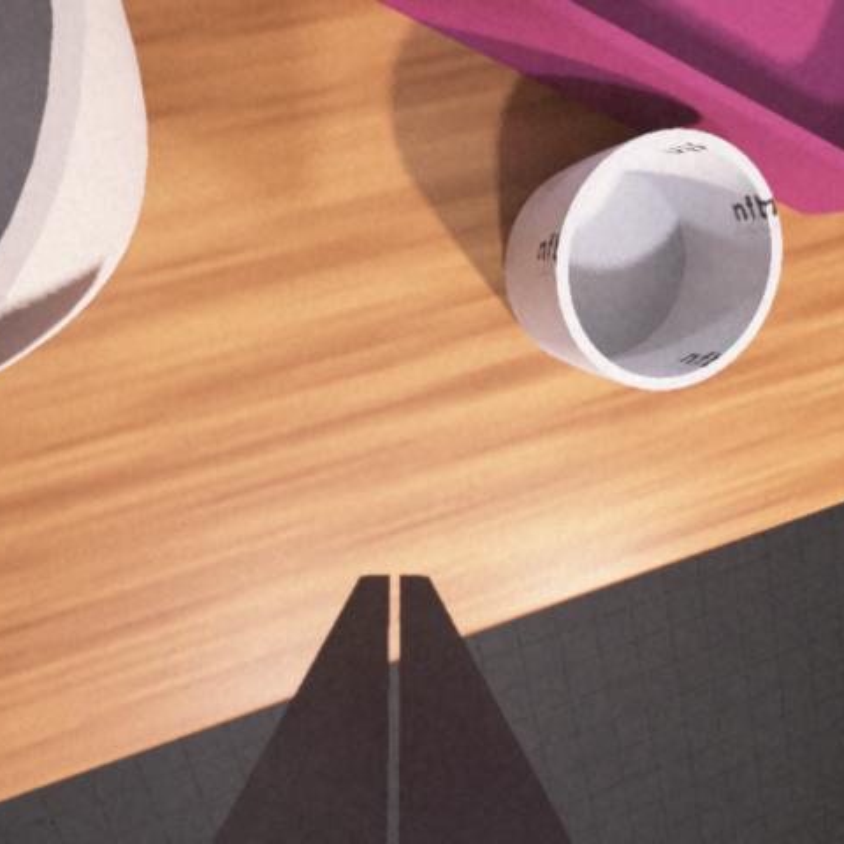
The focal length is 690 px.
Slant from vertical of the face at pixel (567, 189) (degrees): 2
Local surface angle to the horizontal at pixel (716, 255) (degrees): 87
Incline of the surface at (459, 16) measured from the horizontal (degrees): 90
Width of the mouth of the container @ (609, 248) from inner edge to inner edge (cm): 4
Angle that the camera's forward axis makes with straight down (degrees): 19
